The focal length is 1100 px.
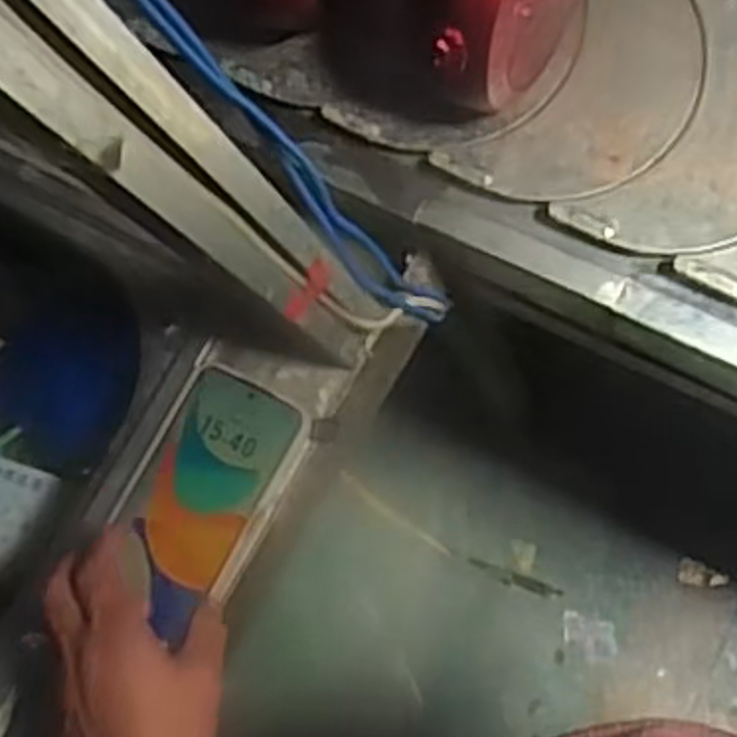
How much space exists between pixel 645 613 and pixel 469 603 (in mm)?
196

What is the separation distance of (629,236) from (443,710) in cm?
80.8

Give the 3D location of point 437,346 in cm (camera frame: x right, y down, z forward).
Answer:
(7.9, -2.5, 124.9)

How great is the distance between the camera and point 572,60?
2.113 ft

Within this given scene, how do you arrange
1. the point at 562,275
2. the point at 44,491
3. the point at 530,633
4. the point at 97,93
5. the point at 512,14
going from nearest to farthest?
the point at 97,93 < the point at 512,14 < the point at 562,275 < the point at 44,491 < the point at 530,633

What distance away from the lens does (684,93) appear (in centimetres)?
62.1

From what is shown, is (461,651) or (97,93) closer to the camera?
(97,93)

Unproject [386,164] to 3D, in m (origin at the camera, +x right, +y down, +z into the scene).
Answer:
(0.011, -0.121, 0.650)

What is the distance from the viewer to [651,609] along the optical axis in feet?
3.979

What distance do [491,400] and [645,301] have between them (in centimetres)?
67.8

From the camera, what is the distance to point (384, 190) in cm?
63.9

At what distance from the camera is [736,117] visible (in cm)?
61.0

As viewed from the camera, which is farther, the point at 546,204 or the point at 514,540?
the point at 514,540

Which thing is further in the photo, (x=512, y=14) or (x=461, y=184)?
(x=461, y=184)

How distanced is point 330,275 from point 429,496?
75.8cm

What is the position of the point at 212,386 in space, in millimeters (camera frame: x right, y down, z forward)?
(-93, 11, 663)

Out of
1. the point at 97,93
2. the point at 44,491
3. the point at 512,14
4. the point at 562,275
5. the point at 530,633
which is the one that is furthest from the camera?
the point at 530,633

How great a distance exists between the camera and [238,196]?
17.52 inches

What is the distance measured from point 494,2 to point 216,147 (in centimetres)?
19.6

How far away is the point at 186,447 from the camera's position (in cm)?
65.7

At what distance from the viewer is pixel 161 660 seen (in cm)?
53.3

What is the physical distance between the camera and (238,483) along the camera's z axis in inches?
25.43

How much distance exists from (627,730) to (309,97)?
0.415m
